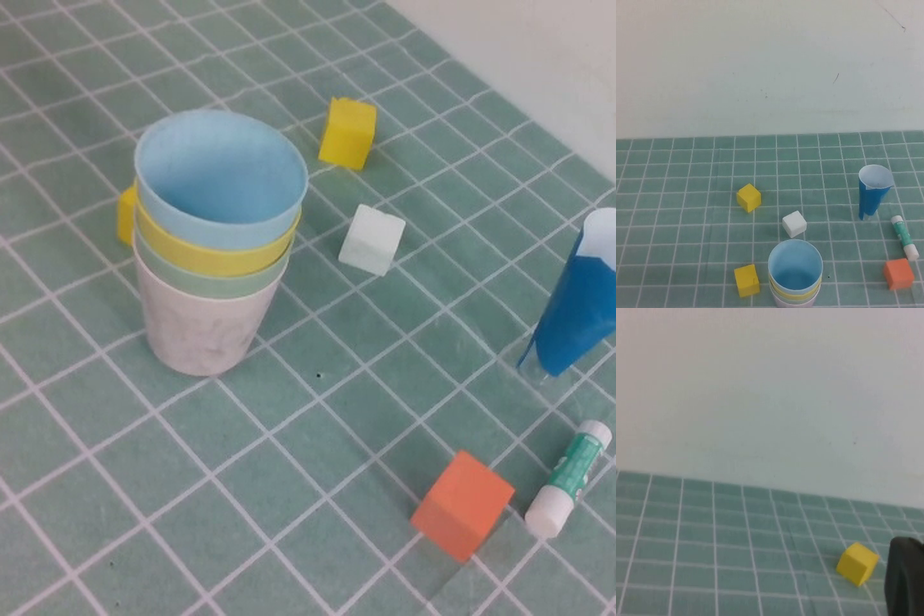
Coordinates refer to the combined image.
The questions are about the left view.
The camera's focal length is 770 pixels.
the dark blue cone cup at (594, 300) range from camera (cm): 41.7
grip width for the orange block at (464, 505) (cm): 3.6
